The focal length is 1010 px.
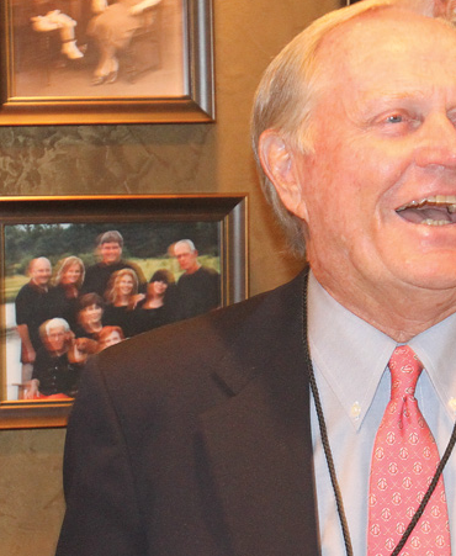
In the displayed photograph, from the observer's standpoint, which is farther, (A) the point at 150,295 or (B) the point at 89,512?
(A) the point at 150,295

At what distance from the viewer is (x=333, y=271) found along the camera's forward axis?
5.09 ft

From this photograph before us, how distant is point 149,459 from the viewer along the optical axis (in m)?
1.51

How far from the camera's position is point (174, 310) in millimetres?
2312

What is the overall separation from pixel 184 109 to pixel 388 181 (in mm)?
910

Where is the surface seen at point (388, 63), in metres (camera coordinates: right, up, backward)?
(0.24, 0.32, -1.50)

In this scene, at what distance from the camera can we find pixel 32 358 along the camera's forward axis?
228 cm

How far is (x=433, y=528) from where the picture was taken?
1.39 m

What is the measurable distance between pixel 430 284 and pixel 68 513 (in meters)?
0.64

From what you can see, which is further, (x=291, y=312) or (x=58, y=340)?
(x=58, y=340)

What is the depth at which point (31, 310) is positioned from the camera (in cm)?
227

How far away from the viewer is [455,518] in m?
1.42

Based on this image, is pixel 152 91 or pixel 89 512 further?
pixel 152 91

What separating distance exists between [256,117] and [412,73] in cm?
33

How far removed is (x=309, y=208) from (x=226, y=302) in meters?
0.75

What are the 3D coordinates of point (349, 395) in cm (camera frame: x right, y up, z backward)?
(18, -17, -150)

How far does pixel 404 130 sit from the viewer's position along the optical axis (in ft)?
4.89

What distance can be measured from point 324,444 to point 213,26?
1157mm

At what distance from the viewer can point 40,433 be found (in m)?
2.31

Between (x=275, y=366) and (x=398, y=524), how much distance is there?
1.03ft

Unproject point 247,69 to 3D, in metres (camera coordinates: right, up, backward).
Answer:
(0.04, 0.48, -2.31)
